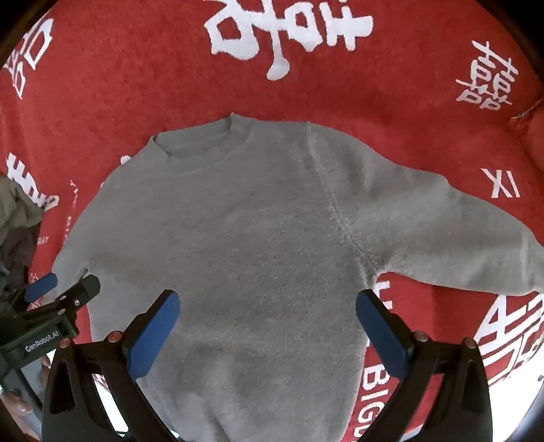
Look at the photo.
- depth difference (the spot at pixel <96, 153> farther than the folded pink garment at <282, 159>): can't see any folded pink garment
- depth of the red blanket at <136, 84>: 20.1 cm
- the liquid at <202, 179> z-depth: not found
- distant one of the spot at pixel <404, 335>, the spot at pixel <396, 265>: the spot at pixel <396, 265>
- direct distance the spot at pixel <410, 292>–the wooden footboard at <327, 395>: not in view
